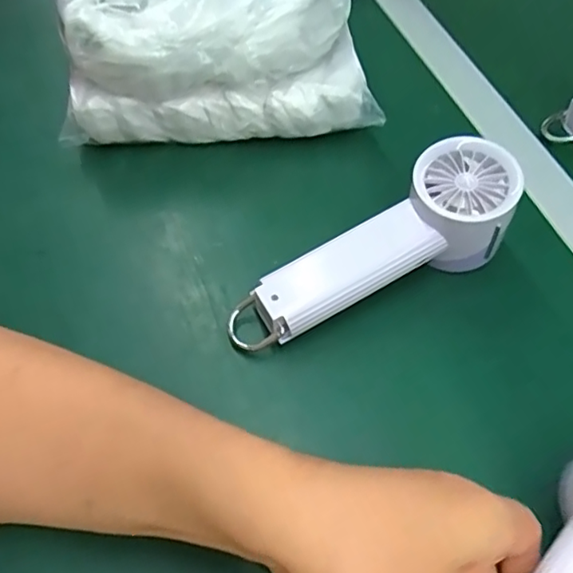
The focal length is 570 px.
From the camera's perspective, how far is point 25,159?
16.55 inches

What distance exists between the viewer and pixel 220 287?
36.7 cm

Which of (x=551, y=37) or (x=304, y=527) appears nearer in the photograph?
(x=304, y=527)

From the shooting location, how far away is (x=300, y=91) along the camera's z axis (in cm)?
41.1

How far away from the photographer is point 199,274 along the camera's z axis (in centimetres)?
36.9

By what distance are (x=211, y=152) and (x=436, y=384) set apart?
0.236 metres

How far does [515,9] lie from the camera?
150.8cm

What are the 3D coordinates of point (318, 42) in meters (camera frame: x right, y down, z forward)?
(0.022, -0.170, 0.399)

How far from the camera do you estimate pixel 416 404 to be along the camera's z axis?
1.125 ft

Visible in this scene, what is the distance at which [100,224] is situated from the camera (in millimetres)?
396

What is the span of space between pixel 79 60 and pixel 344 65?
185 millimetres

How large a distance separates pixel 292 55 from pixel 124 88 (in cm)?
11.8

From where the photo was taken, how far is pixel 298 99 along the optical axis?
1.342 ft

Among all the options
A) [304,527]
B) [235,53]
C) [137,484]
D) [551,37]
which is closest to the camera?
[304,527]

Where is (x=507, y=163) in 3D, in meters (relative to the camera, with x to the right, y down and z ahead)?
(0.132, -0.073, 0.340)

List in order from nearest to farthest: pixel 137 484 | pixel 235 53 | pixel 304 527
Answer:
pixel 304 527 < pixel 137 484 < pixel 235 53

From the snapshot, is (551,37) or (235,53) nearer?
(235,53)

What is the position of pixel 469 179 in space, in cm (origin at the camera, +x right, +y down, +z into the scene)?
(11.0, -6.4, 34.3)

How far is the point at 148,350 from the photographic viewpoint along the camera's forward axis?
339 millimetres

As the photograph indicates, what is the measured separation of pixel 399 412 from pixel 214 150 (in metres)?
0.236

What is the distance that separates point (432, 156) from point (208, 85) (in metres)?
0.163

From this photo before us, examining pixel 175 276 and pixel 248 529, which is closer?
pixel 248 529

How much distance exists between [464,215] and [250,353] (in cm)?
15.0
